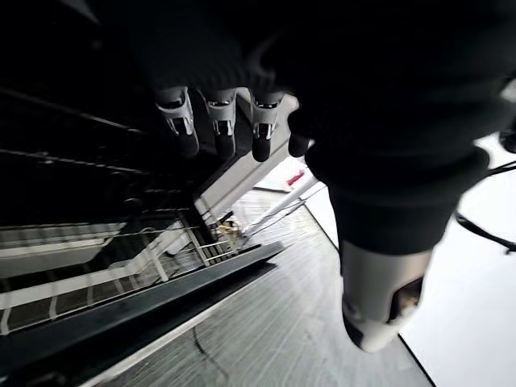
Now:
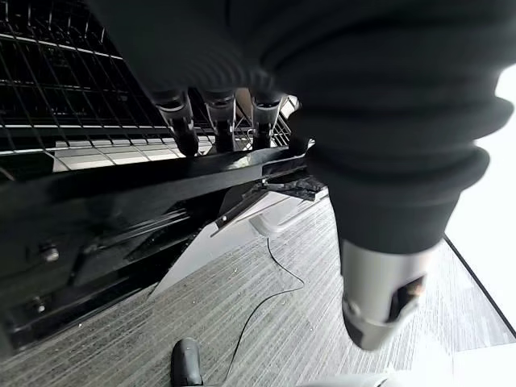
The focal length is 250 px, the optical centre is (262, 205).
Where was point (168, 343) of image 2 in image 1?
out of view
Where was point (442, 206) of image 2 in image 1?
on the gripper
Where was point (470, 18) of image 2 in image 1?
on the gripper
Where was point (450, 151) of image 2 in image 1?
on the gripper
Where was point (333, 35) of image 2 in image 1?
on the gripper
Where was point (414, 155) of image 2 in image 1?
on the gripper
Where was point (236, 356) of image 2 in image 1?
out of view
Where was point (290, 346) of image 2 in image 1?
out of view
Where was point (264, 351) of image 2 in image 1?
out of view
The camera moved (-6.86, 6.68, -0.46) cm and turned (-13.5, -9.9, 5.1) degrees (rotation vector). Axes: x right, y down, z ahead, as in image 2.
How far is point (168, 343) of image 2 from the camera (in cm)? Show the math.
Same point in image 1: out of view, so can't triangulate
Depth by eye: about 62.1 cm
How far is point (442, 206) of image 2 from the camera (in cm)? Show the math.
Same point in image 1: it moves with the camera, so can't triangulate
Depth by eye: about 6.0 cm
